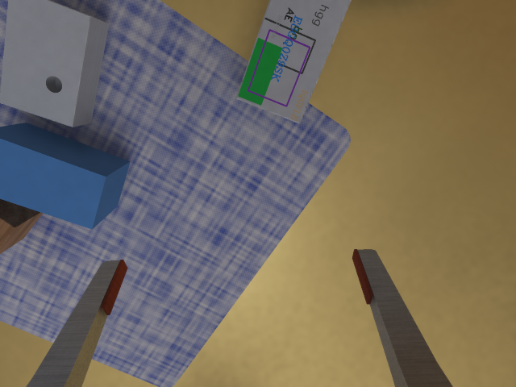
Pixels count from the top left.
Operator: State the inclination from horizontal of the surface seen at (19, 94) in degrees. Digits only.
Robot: 0
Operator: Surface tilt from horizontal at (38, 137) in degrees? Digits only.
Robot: 90
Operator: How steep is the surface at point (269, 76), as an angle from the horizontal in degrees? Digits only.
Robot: 0
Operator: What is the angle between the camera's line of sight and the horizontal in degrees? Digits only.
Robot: 71
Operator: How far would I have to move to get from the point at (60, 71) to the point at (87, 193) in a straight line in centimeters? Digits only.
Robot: 8.0
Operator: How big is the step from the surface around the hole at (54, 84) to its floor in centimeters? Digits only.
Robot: 1.0
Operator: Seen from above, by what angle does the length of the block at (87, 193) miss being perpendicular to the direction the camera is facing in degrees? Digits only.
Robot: 22
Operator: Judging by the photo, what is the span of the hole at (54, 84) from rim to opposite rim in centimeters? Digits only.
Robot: 1.0
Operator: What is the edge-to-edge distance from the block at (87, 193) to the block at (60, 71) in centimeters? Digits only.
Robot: 1.6
